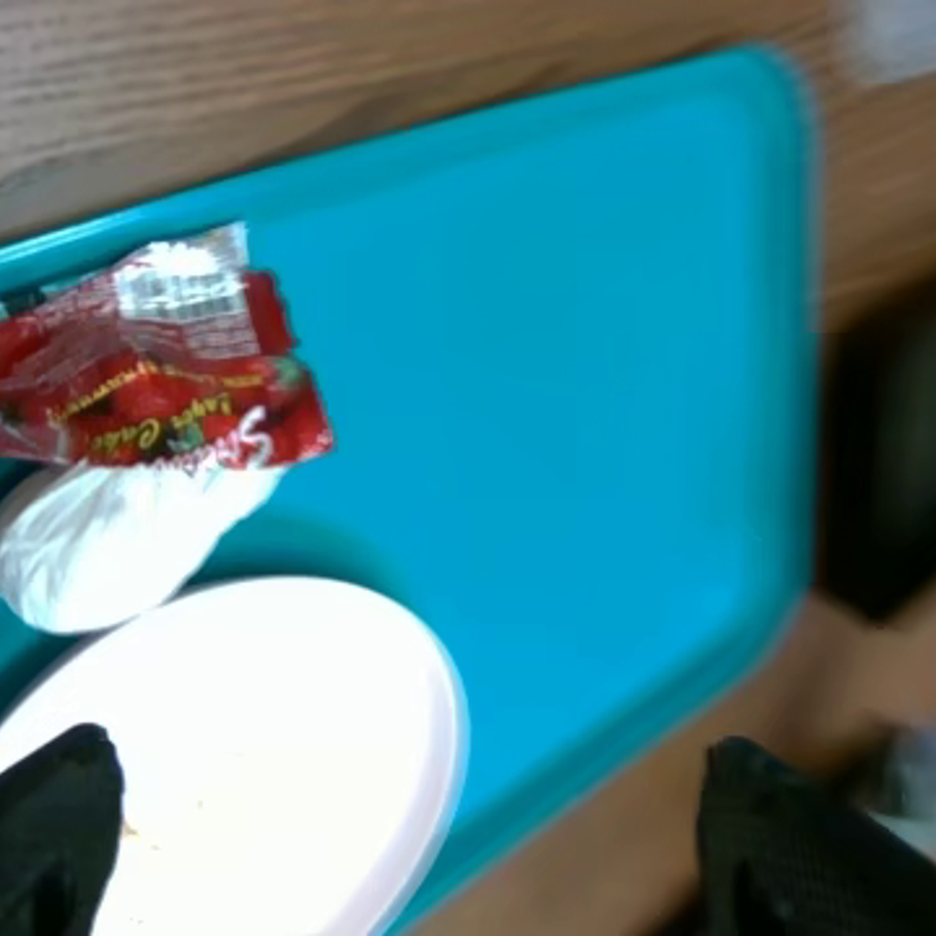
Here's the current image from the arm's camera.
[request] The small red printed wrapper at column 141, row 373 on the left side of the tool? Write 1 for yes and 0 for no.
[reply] 1
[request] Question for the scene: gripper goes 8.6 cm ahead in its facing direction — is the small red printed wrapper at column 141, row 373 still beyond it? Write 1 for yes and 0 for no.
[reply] 1
